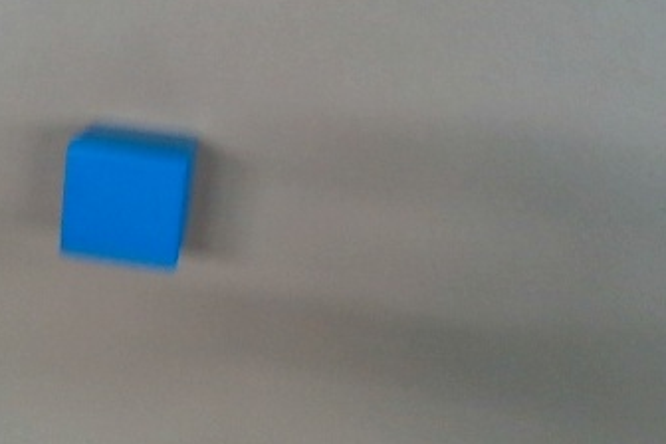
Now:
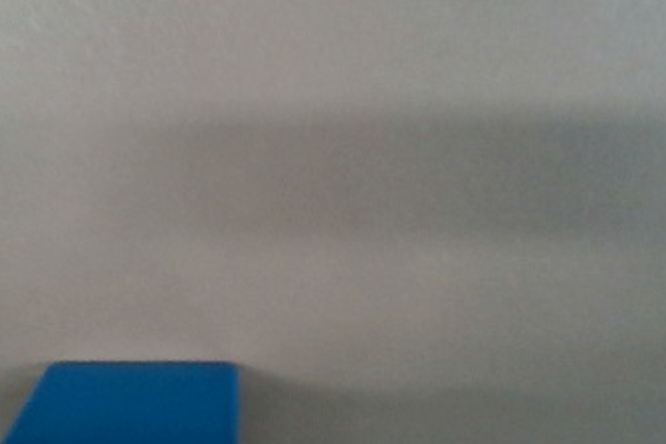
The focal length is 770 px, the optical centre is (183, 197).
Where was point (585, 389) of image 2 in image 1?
[383, 171]
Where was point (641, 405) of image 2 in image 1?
[412, 184]
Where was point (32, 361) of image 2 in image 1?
[81, 112]
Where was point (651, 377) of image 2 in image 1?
[419, 169]
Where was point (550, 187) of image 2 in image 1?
[378, 53]
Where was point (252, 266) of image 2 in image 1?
[211, 74]
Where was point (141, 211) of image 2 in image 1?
[155, 33]
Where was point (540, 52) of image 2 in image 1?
out of view
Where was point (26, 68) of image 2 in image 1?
out of view
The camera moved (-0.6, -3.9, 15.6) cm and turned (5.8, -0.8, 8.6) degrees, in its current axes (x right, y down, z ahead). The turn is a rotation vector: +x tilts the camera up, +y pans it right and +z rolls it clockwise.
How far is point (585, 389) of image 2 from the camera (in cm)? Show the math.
Match in image 1: (383, 171)
Lens distortion: small
Without the rotation = (383, 171) rotated by (-5.8, 0.8, -8.6) degrees = (394, 218)
Parallax in x = 394 - 585 = -191 px
Pixels from centre = 394 - 183 = 211 px
Depth = (focal length · move right - pixels from centre · move ahead) / parallax = (770 · (-0.6) - 211 · 15.6) / (-191) = (-462 - 3291.6) / (-191) = -3753.6 / (-191) = 19.7 cm
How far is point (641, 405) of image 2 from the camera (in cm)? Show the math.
Match in image 1: (412, 184)
Lens distortion: small
Without the rotation = (412, 184) rotated by (-5.8, 0.8, -8.6) degrees = (425, 227)
Parallax in x = 425 - 641 = -216 px
Pixels from centre = 425 - 183 = 242 px
Depth = (focal length · move right - pixels from centre · move ahead) / parallax = (770 · (-0.6) - 242 · 15.6) / (-216) = (-462 - 3775.2) / (-216) = -4237.2 / (-216) = 19.6 cm
